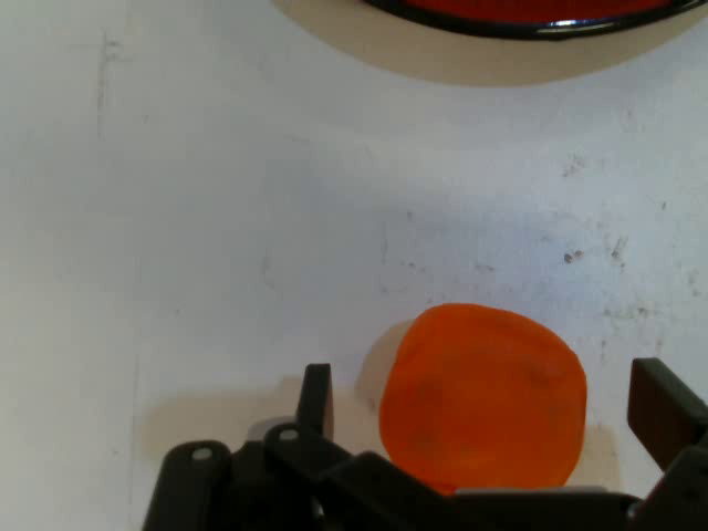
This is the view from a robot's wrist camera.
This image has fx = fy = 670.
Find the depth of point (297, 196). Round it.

Point (297, 196) sits about 25 cm away.

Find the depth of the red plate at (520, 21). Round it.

The red plate at (520, 21) sits about 21 cm away.

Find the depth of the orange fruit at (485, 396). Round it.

The orange fruit at (485, 396) sits about 19 cm away.

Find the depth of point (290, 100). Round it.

Point (290, 100) sits about 26 cm away.

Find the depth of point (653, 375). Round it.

Point (653, 375) sits about 16 cm away.

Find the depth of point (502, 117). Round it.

Point (502, 117) sits about 25 cm away.

